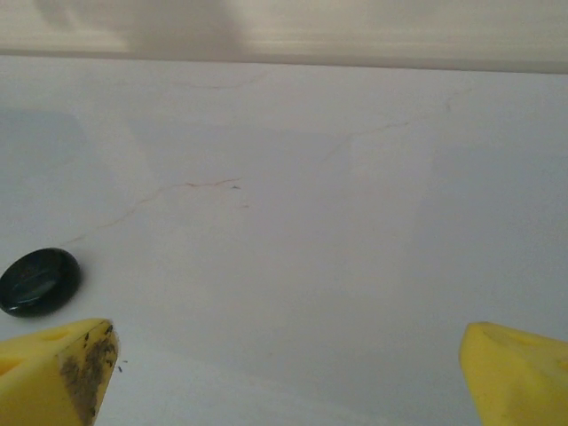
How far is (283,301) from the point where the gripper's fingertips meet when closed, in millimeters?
123

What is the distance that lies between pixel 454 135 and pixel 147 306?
28.4 centimetres

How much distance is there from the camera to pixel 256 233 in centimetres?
25.4

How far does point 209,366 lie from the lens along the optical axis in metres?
0.192

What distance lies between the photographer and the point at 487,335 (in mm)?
82

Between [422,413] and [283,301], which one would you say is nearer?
[422,413]

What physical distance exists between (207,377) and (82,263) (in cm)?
13.3

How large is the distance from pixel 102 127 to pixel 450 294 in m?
0.373

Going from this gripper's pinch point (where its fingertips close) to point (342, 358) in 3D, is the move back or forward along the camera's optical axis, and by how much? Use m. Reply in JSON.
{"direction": "forward", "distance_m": 0.094}

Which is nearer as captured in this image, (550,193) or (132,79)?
(550,193)

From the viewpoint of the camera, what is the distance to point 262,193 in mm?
282

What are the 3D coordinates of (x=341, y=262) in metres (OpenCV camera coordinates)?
(0.039, 0.032, 0.230)

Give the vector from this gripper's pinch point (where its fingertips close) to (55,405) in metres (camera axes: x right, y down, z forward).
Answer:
(-0.048, 0.006, -0.022)

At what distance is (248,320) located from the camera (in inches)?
8.21

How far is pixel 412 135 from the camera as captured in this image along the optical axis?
1.029ft

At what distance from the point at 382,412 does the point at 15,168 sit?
1.275 feet

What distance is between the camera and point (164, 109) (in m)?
0.392

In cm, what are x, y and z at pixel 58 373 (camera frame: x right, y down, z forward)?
(-4.7, 3.3, 7.2)

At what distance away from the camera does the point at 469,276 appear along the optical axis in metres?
0.213

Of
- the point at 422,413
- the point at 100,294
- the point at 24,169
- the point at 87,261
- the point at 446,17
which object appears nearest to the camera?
the point at 422,413

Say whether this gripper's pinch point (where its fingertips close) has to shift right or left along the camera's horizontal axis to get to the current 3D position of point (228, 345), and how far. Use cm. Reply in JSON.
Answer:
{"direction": "left", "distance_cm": 3.2}

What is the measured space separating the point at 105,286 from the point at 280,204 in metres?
0.137

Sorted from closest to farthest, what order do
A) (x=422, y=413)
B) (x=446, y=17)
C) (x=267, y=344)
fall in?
(x=422, y=413)
(x=267, y=344)
(x=446, y=17)

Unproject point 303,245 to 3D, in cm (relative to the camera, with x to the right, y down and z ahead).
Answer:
(1.4, 2.2, 24.3)

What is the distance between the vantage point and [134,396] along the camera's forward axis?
185mm

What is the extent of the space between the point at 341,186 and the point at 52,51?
0.586m

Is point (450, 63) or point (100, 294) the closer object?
point (100, 294)
